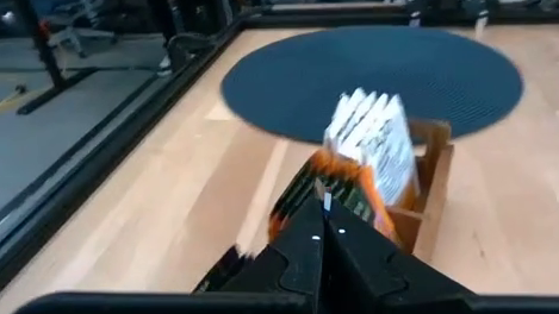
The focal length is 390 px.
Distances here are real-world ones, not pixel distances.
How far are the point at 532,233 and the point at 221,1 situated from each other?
80.69 inches

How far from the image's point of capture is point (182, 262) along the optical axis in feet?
0.875

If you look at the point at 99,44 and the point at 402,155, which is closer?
the point at 402,155

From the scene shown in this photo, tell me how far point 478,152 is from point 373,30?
37.7 cm

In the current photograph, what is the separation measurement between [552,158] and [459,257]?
0.155 metres

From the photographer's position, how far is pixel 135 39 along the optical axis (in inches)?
138.87

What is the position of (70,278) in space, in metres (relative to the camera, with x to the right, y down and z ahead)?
(-0.140, 0.082, 0.262)

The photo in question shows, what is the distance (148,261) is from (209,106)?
23.5 cm

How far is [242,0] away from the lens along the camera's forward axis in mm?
2233

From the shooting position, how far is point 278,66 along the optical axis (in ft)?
1.799

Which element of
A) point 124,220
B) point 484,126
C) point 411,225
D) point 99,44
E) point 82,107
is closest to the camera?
point 411,225

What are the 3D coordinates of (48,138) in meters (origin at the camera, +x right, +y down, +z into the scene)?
(-1.288, -0.104, 2.161)

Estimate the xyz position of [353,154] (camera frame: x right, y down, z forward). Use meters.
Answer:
(0.043, -0.002, 0.223)

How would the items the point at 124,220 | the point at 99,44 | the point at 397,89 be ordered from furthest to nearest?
1. the point at 99,44
2. the point at 397,89
3. the point at 124,220

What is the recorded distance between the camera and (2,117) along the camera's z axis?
244.3cm

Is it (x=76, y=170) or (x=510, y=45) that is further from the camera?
(x=510, y=45)

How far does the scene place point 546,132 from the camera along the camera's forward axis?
0.359 metres

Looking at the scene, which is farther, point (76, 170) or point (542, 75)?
point (542, 75)

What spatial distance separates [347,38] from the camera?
2.058 ft

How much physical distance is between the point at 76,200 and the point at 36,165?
192.0cm

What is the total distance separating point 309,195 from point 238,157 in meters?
0.182

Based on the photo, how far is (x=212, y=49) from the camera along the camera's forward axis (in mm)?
595

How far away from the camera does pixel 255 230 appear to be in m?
0.286
